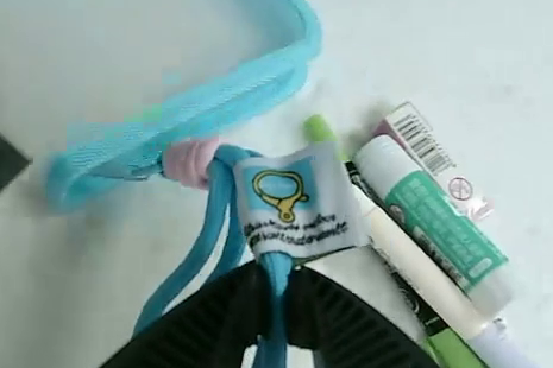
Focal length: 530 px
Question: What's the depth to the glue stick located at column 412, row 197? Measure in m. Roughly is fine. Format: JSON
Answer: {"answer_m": 0.21}

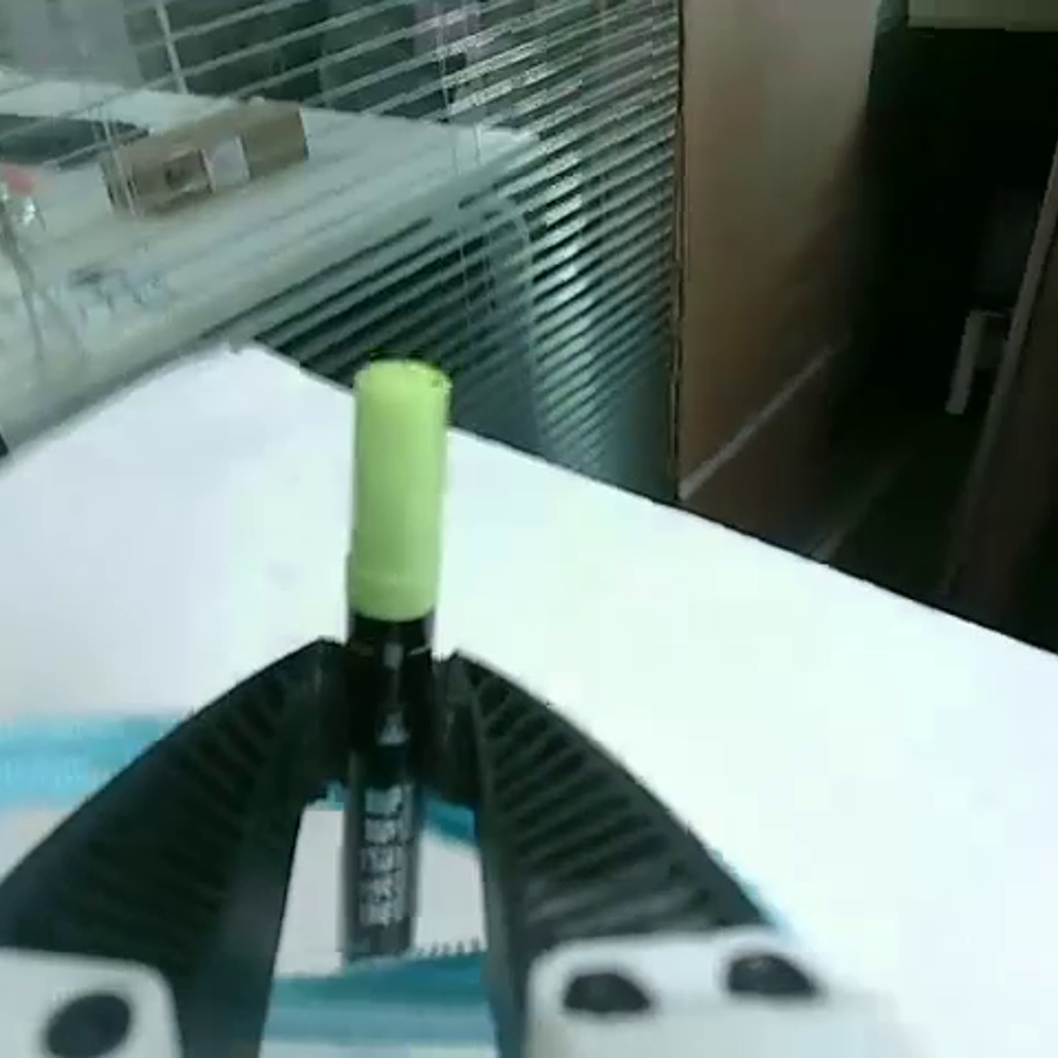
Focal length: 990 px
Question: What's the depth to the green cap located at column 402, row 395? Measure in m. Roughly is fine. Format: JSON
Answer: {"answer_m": 0.12}

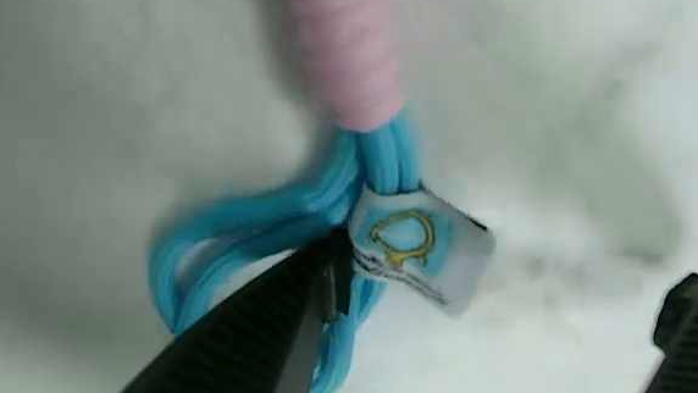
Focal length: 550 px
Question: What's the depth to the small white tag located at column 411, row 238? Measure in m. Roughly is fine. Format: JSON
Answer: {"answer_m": 0.14}

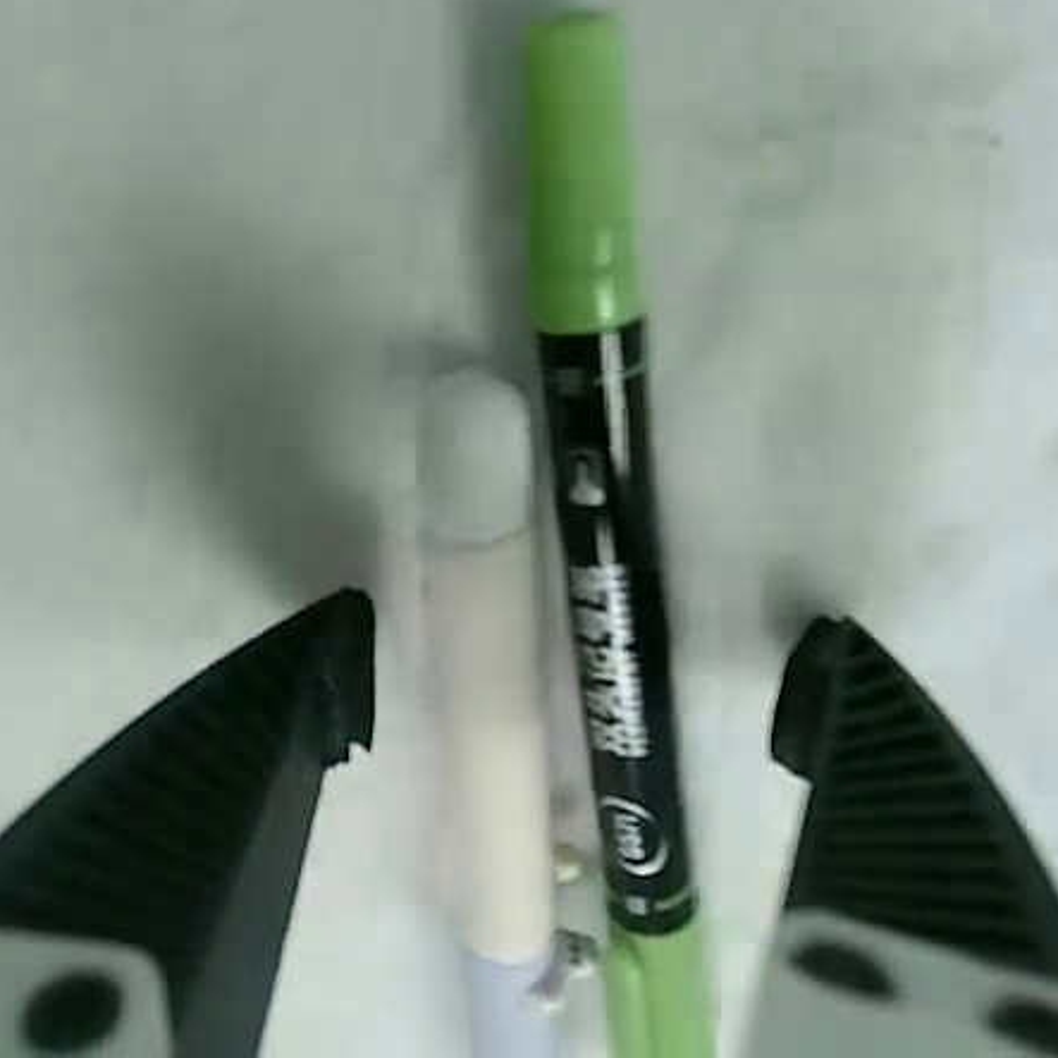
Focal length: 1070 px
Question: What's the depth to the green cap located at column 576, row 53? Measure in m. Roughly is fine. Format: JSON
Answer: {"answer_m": 0.11}

